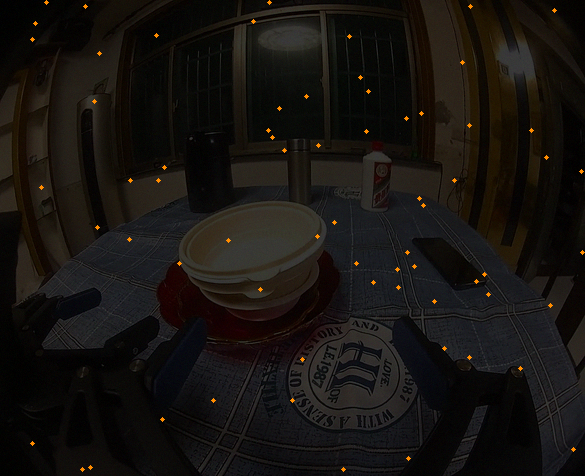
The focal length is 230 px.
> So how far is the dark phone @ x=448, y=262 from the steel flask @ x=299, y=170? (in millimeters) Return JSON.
{"value_mm": 436}
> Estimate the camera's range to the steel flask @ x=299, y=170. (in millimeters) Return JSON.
{"value_mm": 585}
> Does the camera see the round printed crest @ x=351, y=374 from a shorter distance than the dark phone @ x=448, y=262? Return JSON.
{"value": true}
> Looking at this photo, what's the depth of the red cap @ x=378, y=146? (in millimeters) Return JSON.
{"value_mm": 507}
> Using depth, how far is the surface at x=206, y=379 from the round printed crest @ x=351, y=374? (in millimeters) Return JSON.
{"value_mm": 129}
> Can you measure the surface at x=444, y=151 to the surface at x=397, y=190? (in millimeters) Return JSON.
{"value_mm": 452}
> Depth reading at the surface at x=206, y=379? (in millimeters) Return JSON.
{"value_mm": 169}
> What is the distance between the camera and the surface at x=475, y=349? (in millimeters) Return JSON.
{"value_mm": 164}
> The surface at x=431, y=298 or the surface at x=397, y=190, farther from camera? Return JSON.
{"value": "surface at x=397, y=190"}
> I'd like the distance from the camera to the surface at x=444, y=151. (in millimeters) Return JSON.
{"value_mm": 1166}
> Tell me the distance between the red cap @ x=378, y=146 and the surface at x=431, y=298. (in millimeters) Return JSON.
{"value_mm": 421}
